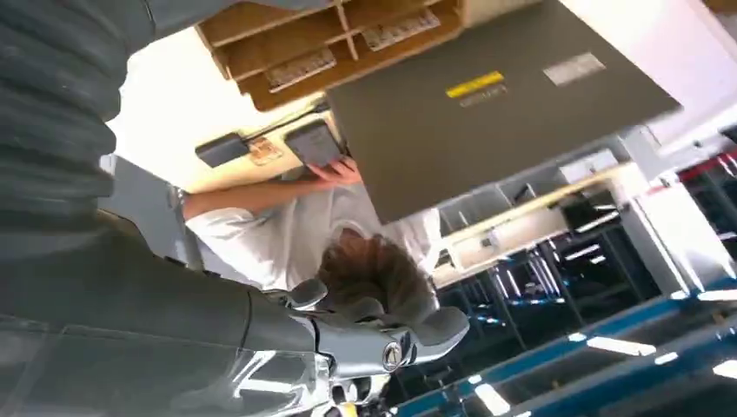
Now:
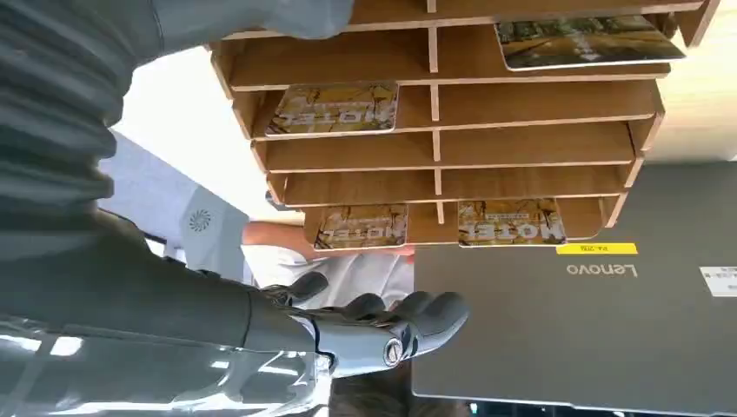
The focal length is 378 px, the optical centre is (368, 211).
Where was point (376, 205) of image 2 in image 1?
[303, 54]
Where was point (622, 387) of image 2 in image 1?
[521, 159]
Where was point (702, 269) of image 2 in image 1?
[545, 71]
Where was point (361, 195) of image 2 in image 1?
[289, 49]
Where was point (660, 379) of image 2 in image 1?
[542, 144]
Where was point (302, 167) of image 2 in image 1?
[236, 30]
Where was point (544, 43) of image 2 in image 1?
out of view
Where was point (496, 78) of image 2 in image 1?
out of view
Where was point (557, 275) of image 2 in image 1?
[455, 111]
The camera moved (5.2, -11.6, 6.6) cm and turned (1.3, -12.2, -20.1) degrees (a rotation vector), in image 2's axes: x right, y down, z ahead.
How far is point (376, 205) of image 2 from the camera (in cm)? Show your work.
Same point in image 1: (303, 54)
Lens distortion: small
Without the rotation = (303, 54) rotated by (-1.3, 12.2, 20.1) degrees = (439, 65)
Disparity in y = 65 - 205 = -140 px
Pixels from centre = 65 - 211 = -146 px
Depth = (focal length * move down - pixels from centre * move ahead) / disparity = (378 * (-11.6) - (-146) * 6.6) / (-140) = (-4384.8 - (-963.6)) / (-140) = -3421.2 / (-140) = 24.4 cm
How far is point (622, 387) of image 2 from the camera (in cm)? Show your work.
Same point in image 1: (521, 159)
Lens distortion: small
Without the rotation = (521, 159) rotated by (-1.3, 12.2, 20.1) degrees = (632, 239)
Disparity in y = 239 - 387 = -148 px
Pixels from centre = 239 - 211 = 28 px
Depth = (focal length * move down - pixels from centre * move ahead) / disparity = (378 * (-11.6) - 28 * 6.6) / (-148) = (-4384.8 - 184.8) / (-148) = -4569.6 / (-148) = 30.9 cm
